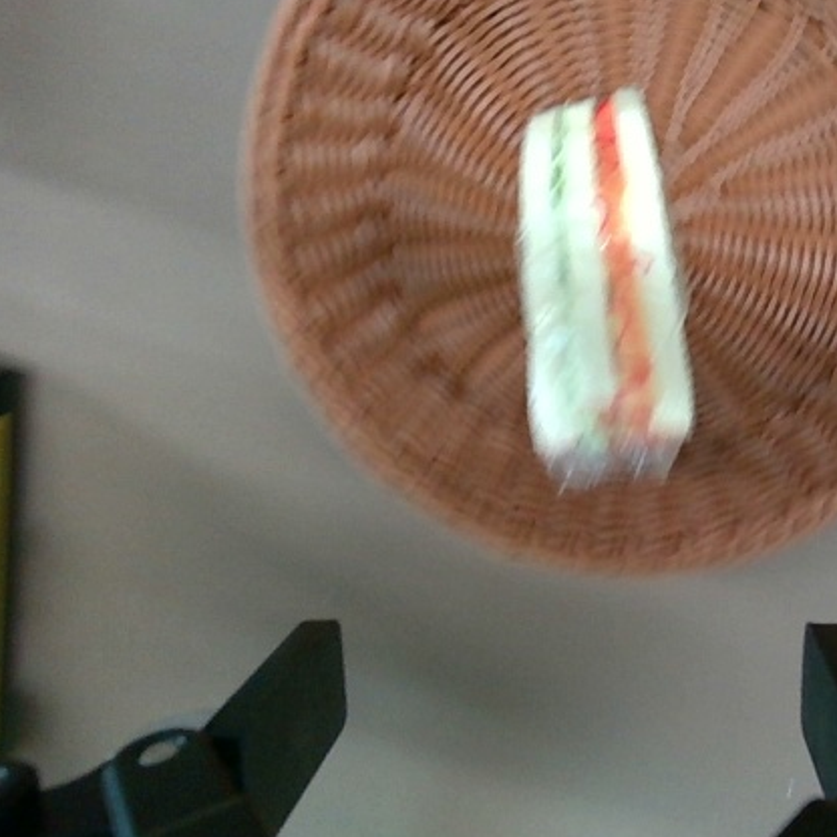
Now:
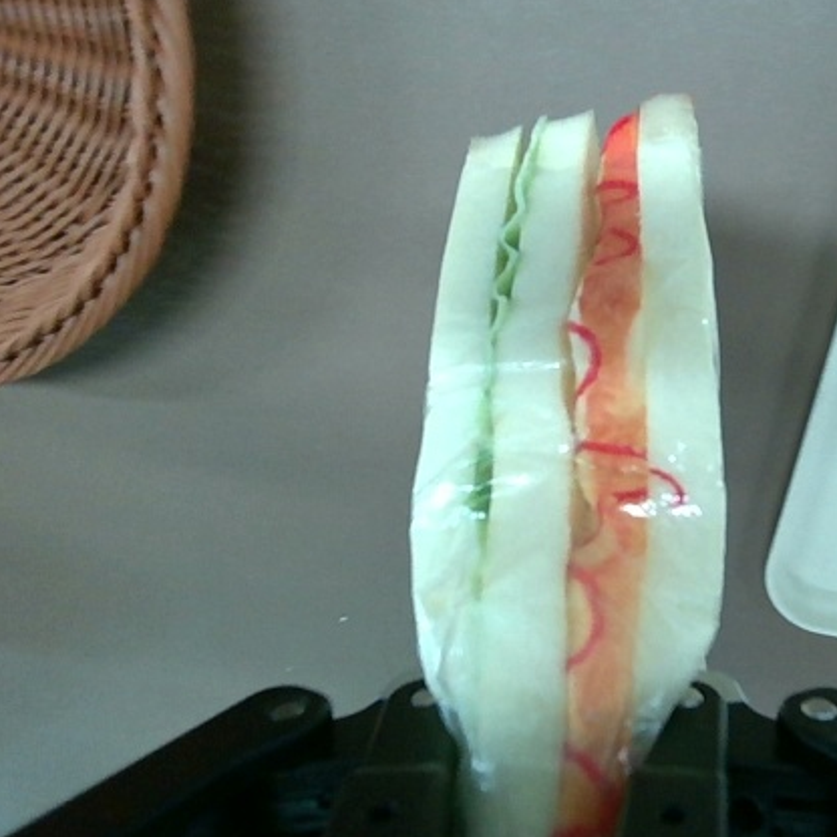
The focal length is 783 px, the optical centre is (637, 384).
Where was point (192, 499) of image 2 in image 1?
[695, 662]
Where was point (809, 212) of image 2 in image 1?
out of view
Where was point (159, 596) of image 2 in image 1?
[619, 739]
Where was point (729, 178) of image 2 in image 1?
out of view
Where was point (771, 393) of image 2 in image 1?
out of view
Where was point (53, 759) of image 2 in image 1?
out of view
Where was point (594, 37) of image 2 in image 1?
out of view
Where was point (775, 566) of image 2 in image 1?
out of view
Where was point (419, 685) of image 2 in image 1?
on the gripper
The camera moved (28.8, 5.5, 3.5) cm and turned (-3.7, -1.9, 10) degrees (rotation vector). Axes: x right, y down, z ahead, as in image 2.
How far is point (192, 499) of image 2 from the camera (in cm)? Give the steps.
Same point in image 1: (695, 662)
Lens distortion: small
Corrected for the turn = (695, 662) rotated by (3.7, 1.9, -10) degrees = (762, 591)
Disparity in x = 762 - 192 = 570 px
Pixels from centre = 762 - 637 = 125 px
Depth = (focal length * move right - pixels from centre * move ahead) / disparity = (783 * 28.8 - 125 * 3.5) / 570 = (22550.4 - 437.5) / 570 = 22112.9 / 570 = 38.8 cm
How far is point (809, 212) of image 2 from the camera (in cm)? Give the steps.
Same point in image 1: out of view, so can't triangulate
Depth by eye: about 31.6 cm
